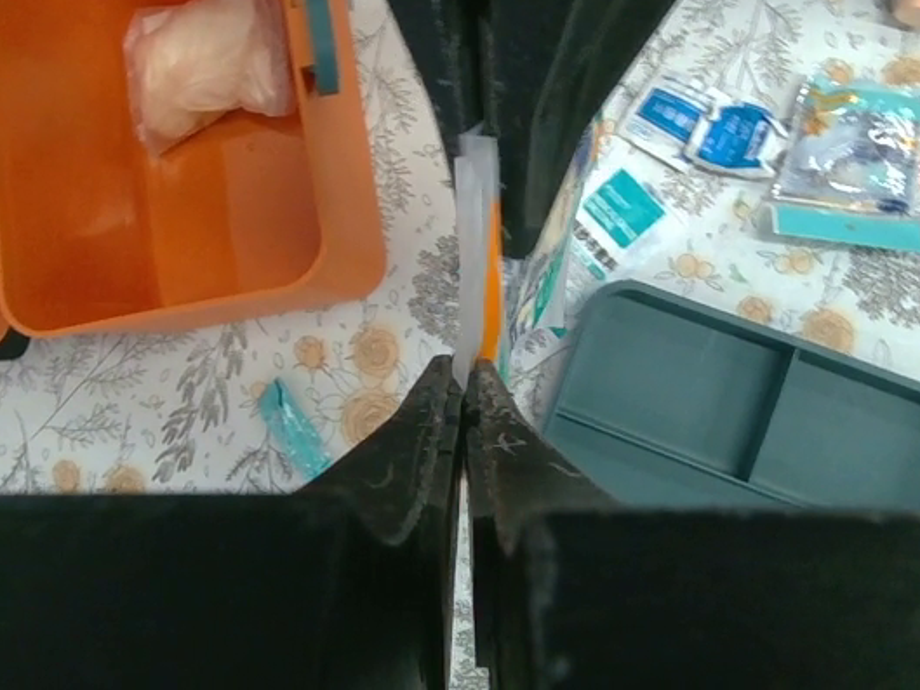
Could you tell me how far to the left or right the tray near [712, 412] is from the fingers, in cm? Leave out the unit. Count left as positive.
-13.2
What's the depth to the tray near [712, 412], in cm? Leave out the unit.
40.5
